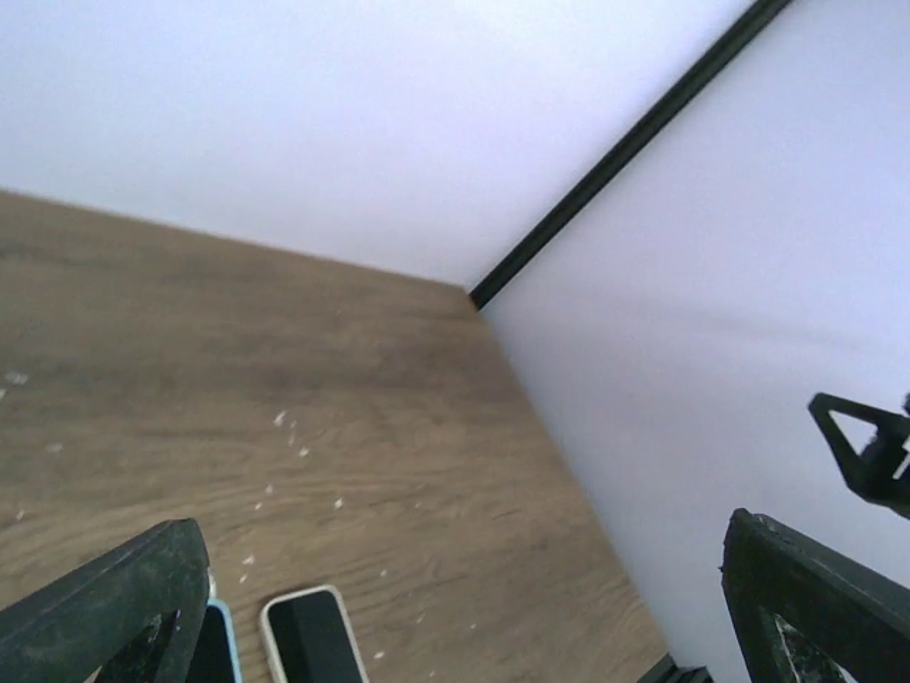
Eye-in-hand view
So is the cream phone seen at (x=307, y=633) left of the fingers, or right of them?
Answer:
left
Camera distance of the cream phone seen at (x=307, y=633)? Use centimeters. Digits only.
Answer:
46.9
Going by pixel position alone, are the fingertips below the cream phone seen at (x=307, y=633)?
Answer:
no
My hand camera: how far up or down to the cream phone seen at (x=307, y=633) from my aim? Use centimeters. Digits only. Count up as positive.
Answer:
-34.7
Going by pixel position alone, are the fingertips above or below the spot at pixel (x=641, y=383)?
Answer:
below
